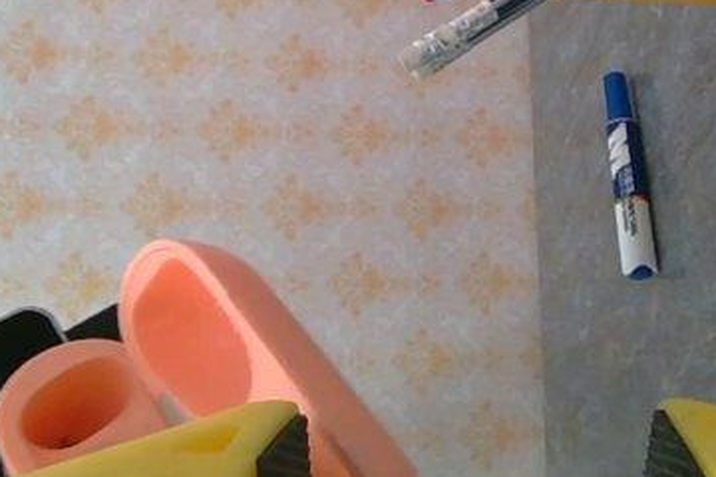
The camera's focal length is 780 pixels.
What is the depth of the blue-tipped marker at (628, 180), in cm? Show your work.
Actual span ≈ 12.9 cm
Endpoints: (615, 72), (641, 279)
Span in pixels = √((641 - 615)² + (279 - 72)²) = 209 px
Distance = focal length × actual span / span in pixels = 780 × 12.9 / 209 = 48.1 cm
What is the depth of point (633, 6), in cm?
48.7
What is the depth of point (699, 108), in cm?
40.1
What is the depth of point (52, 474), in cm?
7.1
